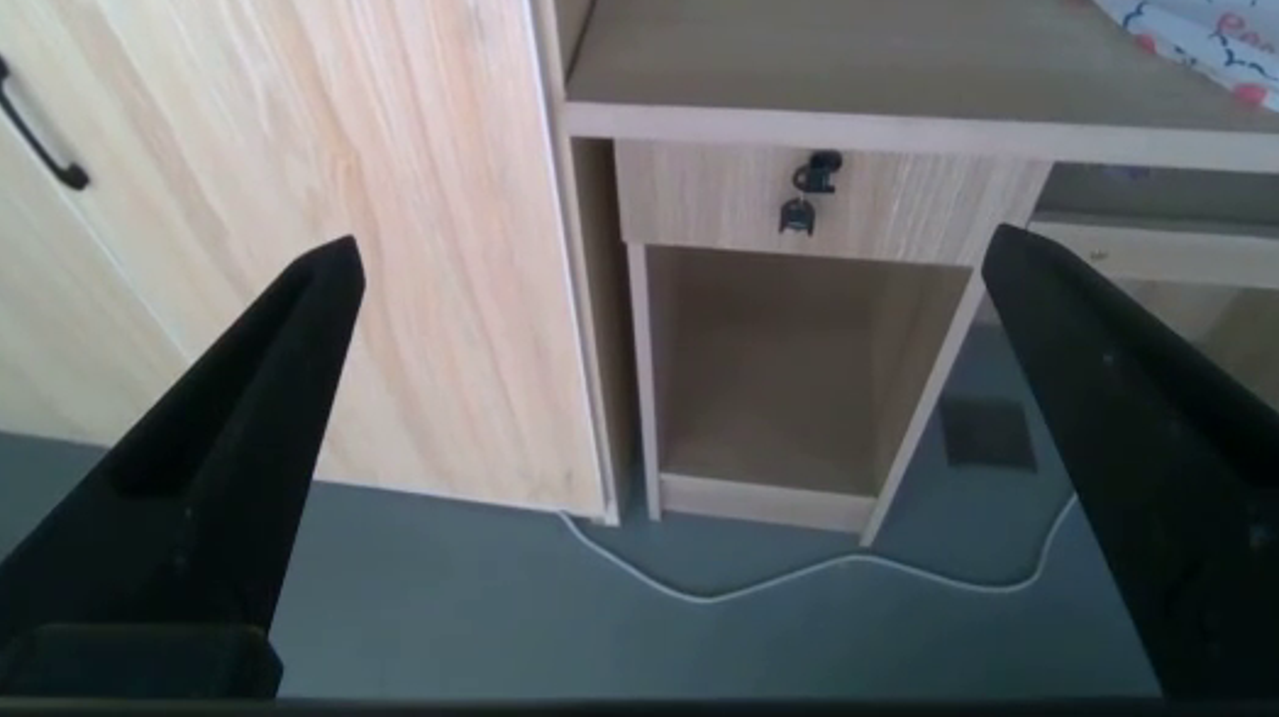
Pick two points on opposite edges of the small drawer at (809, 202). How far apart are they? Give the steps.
Real size ~ 27.0 cm
Edges: (620, 193), (1028, 214)
Apparent size = sqrt((1028 - 620)**2 + (214 - 193)**2) = 409 px
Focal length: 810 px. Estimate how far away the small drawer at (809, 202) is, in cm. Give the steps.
Distance from the camera = focal length * real size / apparent size = 810 * 27.0 / 409 = 53.5 cm
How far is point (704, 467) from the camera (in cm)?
93.1
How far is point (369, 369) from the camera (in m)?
0.758
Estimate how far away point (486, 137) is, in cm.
52.9
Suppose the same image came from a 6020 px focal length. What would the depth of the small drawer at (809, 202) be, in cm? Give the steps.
Distance from the camera = focal length * real size / apparent size = 6020 * 27.0 / 409 = 397.4 cm
